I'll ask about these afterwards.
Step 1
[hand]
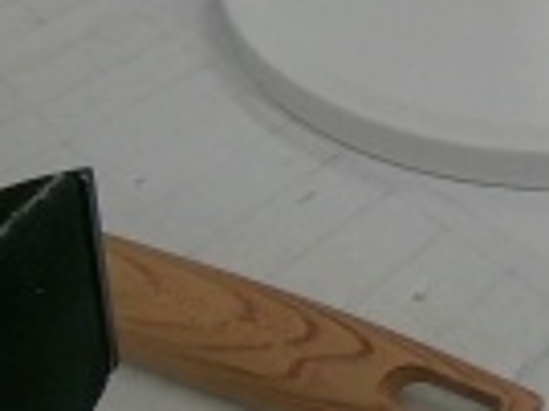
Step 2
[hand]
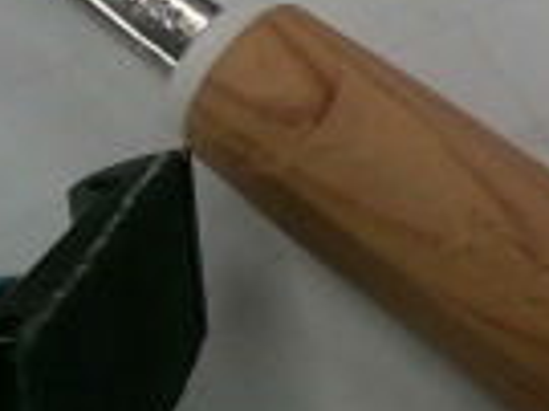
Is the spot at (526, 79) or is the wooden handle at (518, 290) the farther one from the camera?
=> The spot at (526, 79)
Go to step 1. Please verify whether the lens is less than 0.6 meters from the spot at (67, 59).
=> Yes
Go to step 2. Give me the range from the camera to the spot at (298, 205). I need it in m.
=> ~0.095 meters
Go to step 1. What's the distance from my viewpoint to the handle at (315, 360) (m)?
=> ~0.168 meters
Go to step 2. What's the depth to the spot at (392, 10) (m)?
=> ~0.122 meters
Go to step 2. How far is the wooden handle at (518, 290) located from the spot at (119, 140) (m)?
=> ~0.058 meters
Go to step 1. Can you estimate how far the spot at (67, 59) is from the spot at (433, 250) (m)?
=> ~0.134 meters
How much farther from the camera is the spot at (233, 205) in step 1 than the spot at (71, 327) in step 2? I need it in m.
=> 0.156 meters
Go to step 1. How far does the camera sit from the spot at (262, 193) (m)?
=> ~0.226 meters
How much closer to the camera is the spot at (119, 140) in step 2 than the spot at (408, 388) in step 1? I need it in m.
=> 0.059 meters
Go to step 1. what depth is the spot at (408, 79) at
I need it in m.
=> ~0.233 meters
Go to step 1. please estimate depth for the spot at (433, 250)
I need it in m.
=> ~0.204 meters
